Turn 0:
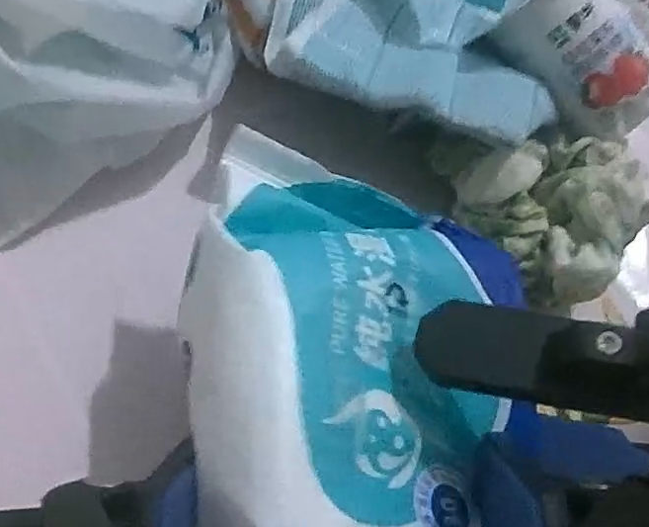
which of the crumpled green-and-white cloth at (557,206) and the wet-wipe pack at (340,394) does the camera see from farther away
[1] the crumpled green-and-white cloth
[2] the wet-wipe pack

[1]

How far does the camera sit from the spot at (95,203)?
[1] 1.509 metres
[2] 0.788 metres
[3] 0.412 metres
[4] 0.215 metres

[4]

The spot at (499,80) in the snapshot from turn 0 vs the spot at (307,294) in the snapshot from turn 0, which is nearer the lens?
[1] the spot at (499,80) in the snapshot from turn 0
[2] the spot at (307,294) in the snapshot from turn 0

[2]

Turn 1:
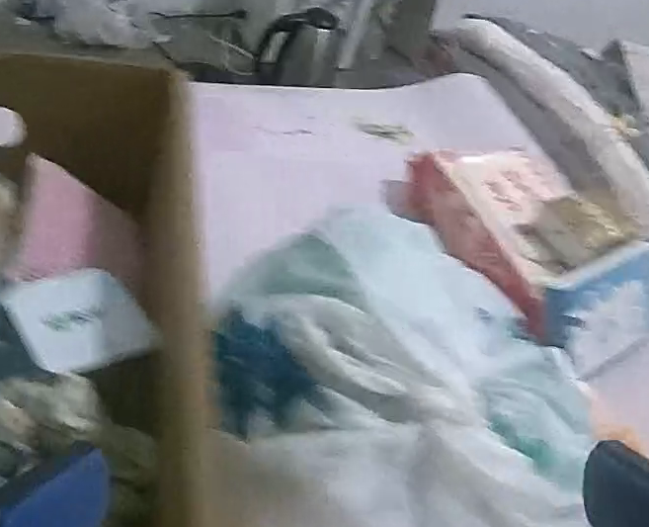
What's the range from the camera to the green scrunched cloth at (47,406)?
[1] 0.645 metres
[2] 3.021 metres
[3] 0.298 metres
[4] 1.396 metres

[3]

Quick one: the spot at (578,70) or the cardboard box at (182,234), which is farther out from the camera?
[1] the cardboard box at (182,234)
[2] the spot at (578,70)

[2]

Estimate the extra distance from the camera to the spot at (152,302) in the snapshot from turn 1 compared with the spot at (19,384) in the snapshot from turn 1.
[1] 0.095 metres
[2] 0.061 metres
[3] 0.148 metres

[2]

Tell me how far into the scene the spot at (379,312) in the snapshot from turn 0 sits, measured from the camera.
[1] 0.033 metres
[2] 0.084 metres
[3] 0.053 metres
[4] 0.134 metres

[4]

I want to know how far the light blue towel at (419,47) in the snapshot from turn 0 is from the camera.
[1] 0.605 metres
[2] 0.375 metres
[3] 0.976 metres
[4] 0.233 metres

[4]

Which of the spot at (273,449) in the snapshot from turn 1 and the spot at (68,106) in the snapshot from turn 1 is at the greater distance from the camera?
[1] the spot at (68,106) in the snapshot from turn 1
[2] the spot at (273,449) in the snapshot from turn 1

[1]

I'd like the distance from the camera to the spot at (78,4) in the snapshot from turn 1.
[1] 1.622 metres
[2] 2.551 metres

[1]

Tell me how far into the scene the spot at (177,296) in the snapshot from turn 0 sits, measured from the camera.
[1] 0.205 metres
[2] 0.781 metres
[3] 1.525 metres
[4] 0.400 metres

[1]

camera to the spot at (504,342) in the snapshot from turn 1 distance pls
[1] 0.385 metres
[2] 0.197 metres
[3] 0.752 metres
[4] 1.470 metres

[1]

